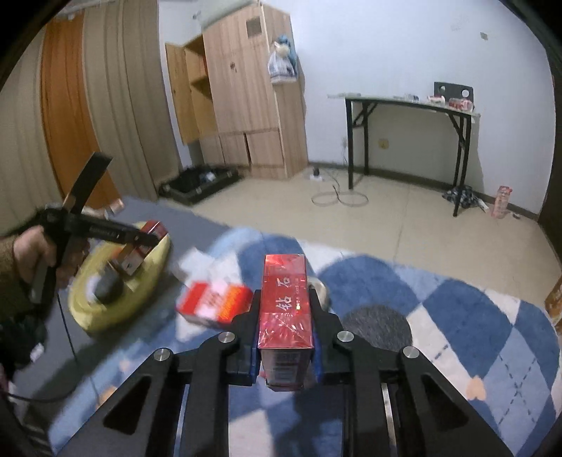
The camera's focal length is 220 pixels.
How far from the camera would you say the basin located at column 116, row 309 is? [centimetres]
27.0 centimetres.

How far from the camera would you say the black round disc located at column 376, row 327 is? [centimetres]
14.8 centimetres.

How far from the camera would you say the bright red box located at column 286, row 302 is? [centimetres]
9.5 centimetres.

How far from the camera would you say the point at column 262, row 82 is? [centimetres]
137.5 centimetres.

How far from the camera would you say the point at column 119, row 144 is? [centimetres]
143.7 centimetres.

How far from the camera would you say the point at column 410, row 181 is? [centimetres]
157.7 centimetres.

